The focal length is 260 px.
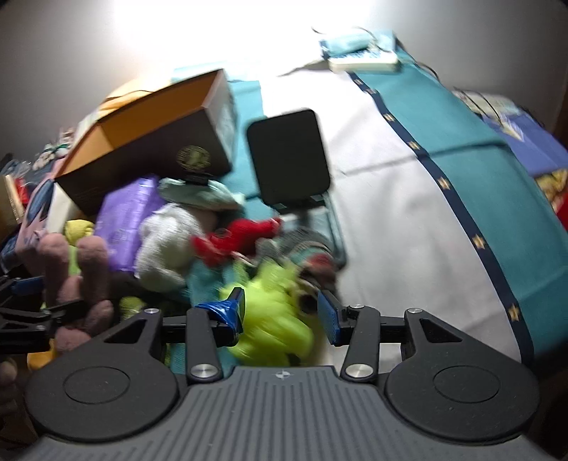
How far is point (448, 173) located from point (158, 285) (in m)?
0.379

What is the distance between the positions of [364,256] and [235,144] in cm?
30.1

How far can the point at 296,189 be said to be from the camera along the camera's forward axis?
24.6 centimetres

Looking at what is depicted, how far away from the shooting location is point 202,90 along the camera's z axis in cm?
45.4

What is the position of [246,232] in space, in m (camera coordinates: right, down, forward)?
(-0.036, 0.003, 0.258)

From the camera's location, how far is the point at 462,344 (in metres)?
0.058

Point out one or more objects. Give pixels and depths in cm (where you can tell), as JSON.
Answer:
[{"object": "stand", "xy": [288, 156], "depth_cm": 23.8}, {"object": "blurred lime-green mesh puff", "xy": [269, 318]}, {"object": "power strip", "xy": [361, 64], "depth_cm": 52.6}]

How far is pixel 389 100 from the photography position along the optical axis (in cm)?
44.1

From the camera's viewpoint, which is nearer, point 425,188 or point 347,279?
point 347,279

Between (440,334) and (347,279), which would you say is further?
(347,279)

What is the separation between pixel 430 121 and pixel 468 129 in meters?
0.076

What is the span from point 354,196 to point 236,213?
146 millimetres

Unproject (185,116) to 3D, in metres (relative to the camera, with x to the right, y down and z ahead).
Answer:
(-0.123, -0.142, 0.296)

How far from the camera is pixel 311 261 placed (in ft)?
0.696

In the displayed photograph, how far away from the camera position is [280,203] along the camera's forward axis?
250 millimetres

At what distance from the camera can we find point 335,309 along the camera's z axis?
0.100 m

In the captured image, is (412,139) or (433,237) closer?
(433,237)

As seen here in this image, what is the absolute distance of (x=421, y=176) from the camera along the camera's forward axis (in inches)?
12.50
